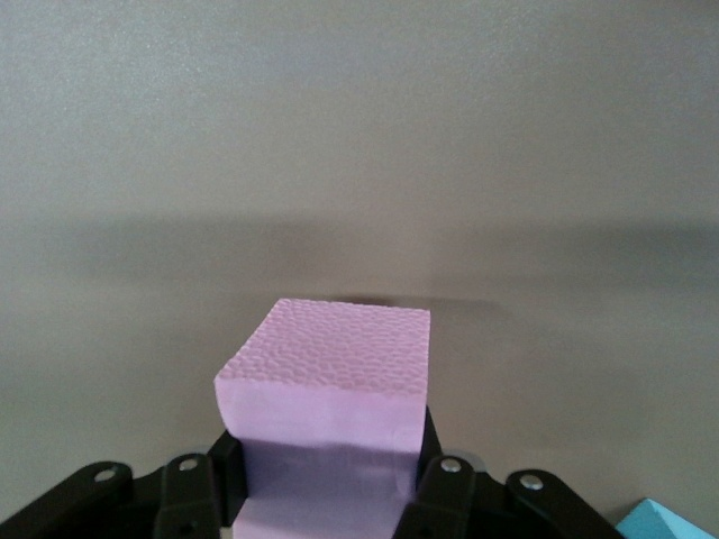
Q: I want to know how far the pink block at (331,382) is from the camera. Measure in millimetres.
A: 124
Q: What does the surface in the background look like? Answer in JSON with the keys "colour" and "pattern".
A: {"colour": "grey", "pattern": "plain, with soft shadows"}
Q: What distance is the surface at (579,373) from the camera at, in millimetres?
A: 212
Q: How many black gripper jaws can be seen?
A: Two jaws
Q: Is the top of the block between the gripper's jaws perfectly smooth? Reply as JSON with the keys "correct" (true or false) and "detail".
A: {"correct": false, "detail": "The top of the block is not smooth; it has a bumpy, dimpled texture."}
